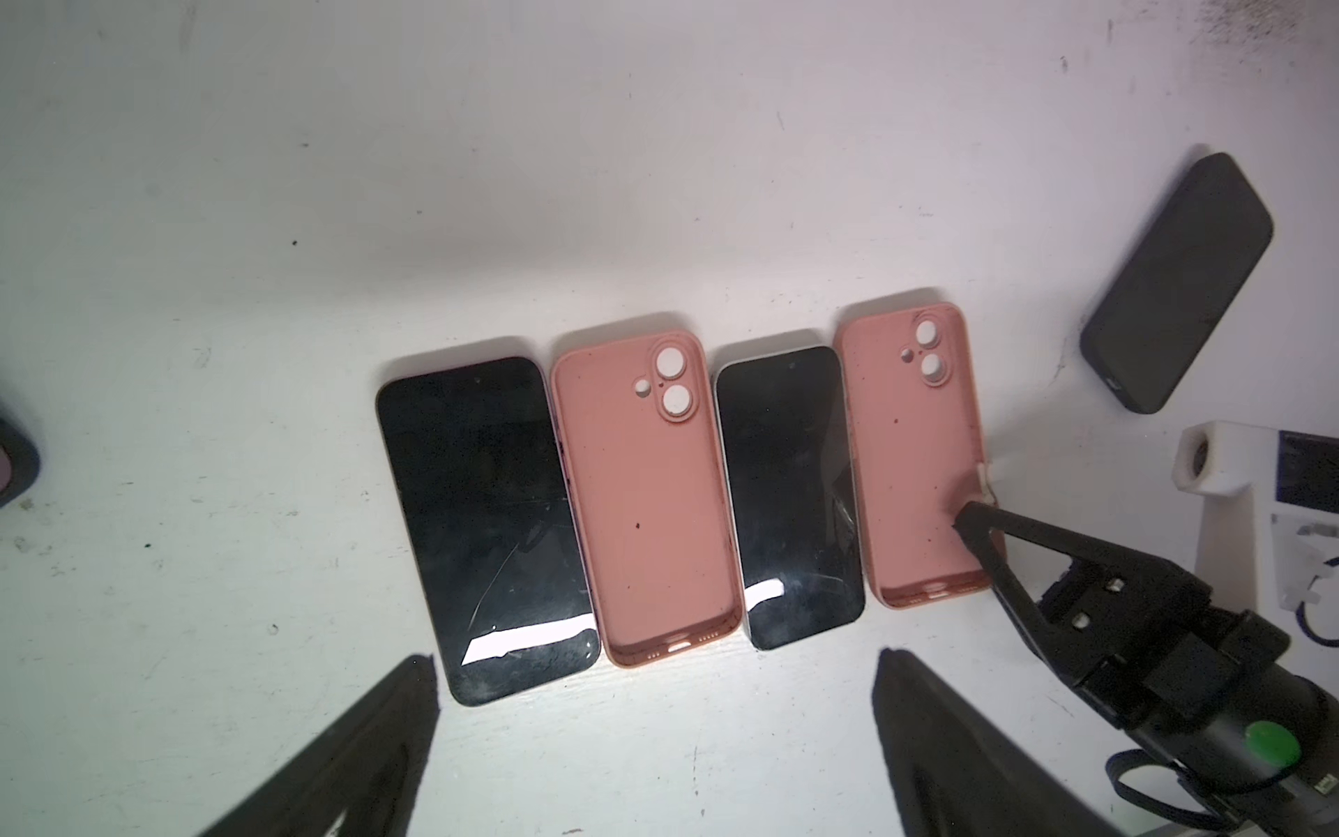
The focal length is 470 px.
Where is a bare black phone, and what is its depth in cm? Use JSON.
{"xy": [486, 522], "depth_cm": 21.8}
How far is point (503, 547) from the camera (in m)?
0.221
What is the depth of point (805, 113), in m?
0.242
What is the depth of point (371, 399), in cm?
20.8
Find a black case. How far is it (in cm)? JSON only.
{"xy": [1174, 283], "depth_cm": 29.8}
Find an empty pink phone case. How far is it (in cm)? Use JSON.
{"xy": [641, 508], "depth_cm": 23.7}
